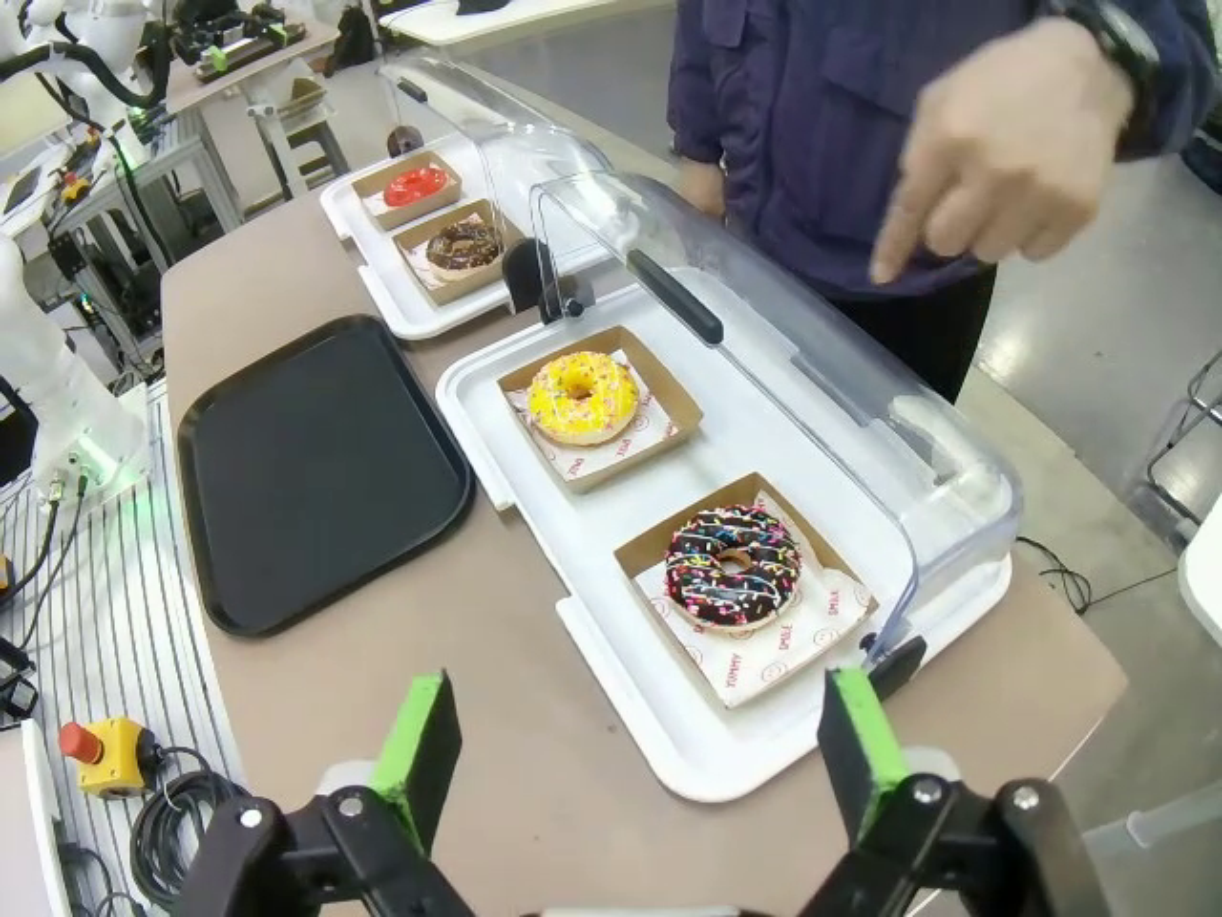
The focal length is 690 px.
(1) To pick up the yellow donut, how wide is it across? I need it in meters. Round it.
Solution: ~0.09 m
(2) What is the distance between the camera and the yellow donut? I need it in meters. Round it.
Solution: ~0.61 m
